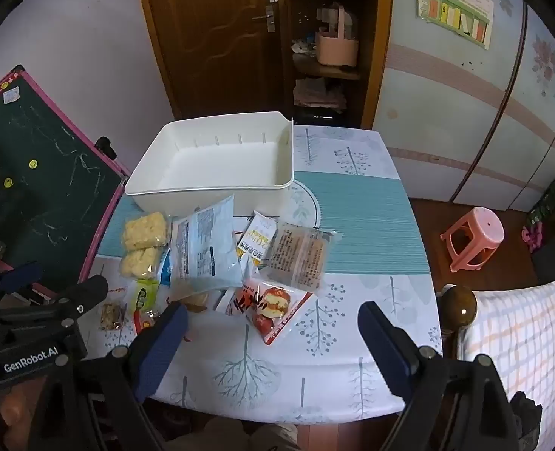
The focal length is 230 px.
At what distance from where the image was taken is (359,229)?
0.392 meters

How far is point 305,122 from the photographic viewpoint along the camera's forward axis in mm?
1190

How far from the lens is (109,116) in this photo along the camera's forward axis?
869 mm

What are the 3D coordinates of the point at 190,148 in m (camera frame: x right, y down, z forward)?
(-0.224, -0.203, 0.547)

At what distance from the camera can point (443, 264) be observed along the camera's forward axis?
1030 mm

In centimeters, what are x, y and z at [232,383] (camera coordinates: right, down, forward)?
(-6.1, 21.3, 25.7)

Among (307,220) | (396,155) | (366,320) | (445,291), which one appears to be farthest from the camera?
(396,155)

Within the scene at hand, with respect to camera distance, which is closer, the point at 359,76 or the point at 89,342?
the point at 89,342

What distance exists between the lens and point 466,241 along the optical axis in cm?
106.8

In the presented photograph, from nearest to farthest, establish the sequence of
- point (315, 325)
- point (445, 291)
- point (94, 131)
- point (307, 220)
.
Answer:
1. point (315, 325)
2. point (307, 220)
3. point (445, 291)
4. point (94, 131)

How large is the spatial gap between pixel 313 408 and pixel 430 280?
27.8 cm

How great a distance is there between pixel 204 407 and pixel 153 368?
258 mm

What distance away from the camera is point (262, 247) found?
355mm

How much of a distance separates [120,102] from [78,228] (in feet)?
2.767

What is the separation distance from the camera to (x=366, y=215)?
0.408m

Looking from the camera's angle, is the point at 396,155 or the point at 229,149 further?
the point at 396,155

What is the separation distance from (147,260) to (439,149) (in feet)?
4.358

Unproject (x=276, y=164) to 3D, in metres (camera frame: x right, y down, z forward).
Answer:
(-0.002, -0.131, 0.489)

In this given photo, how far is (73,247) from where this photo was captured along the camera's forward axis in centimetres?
49.1

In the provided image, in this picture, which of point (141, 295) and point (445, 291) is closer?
point (141, 295)

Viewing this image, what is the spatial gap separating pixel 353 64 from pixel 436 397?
1142 millimetres

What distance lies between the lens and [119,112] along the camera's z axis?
3.080 feet

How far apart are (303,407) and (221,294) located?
0.675 ft
